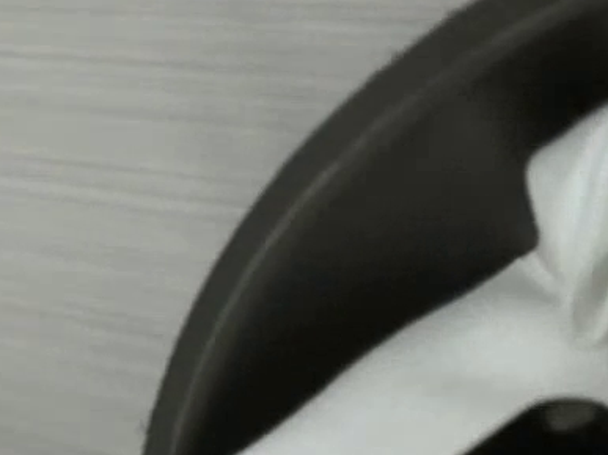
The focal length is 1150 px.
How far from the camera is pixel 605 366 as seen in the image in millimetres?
156

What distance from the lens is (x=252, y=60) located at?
23.2 centimetres

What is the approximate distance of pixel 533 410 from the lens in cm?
12.0

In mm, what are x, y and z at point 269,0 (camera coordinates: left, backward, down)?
(6, -225, -43)

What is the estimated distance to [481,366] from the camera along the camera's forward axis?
16.7 cm

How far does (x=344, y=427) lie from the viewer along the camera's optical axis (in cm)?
17.4

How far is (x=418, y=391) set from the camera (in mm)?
171

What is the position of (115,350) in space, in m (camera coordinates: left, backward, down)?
(0.042, -0.287, 0.029)

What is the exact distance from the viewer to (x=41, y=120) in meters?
0.275

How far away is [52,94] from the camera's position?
270 millimetres

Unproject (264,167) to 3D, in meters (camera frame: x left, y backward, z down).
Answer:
(0.007, -0.238, -0.012)

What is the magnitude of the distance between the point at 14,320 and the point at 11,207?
3.1 cm

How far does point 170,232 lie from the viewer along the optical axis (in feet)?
0.861
